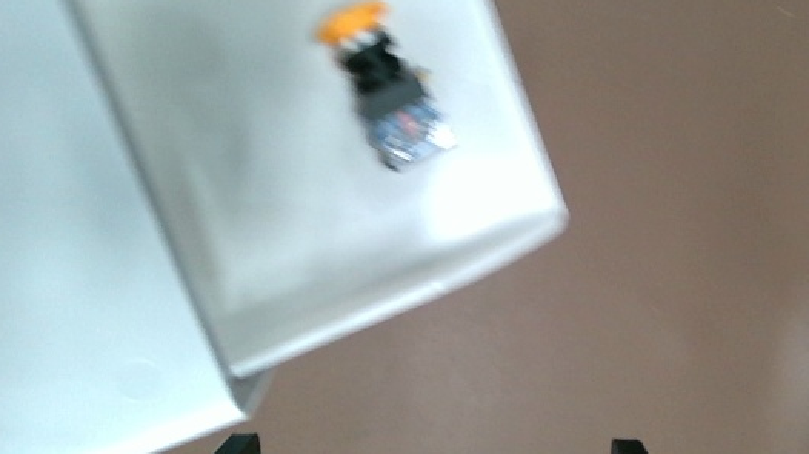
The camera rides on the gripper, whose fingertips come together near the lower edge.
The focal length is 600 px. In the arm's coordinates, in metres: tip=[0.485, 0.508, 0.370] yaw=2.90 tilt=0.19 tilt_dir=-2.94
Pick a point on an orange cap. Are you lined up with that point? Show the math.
Orange cap: pixel (362, 17)
Going straight down, the gripper lands at: (392, 289)
Error right in the picture ≈ -0.021 m
Error up in the picture ≈ 0.165 m
Picture right, in the arm's axes = (cos(yaw), sin(yaw)) = (cos(2.90), sin(2.90)) = (-0.971, 0.239)
Picture up, in the arm's axes = (-sin(yaw), cos(yaw)) = (-0.239, -0.971)
Move = error right × picture right + error up × picture up = -0.021 × (-0.971, 0.239) + 0.165 × (-0.239, -0.971) = (-0.019, -0.165) m
Goal = tip + move = (0.485, 0.508) + (-0.019, -0.165) = (0.466, 0.343) m
Length of the move = √((-0.019)² + (-0.165)²) = 0.166 m
Lined up (within 0.02 m)? 0.166 ≥ 0.02, so no
